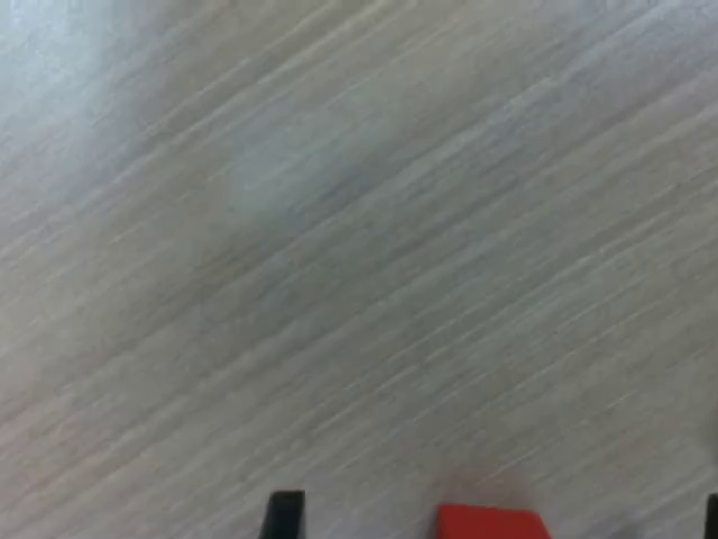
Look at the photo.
(1) how far away is the cube at pixel (490, 522) from the camera in this shot
Use cm. Roughly is fine. Answer in a sentence.
Solution: It's 17 cm away.
(2) Let me know the depth of point (118, 54). Use cm. Roughly is fine. Answer in a sentence.
Solution: I'd say 17 cm.
(3) i need the depth for point (370, 292)
Use cm. Roughly is fine. Tell me briefly.
Solution: Depth: 17 cm.
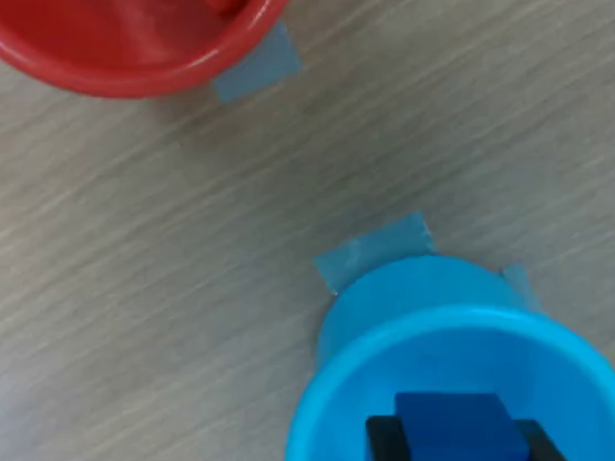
(4) how far away is point (393, 340) from the camera in this shot
Use cm. Roughly is fine. Answer in a sentence.
Solution: It's 18 cm away.
(5) Let me know the depth of point (371, 203). Use cm. Roughly is fine. Answer in a sentence.
Solution: I'd say 25 cm.
(6) i need the depth for point (331, 112)
Use cm. Roughly is fine. Tell me briefly.
Solution: Depth: 24 cm.
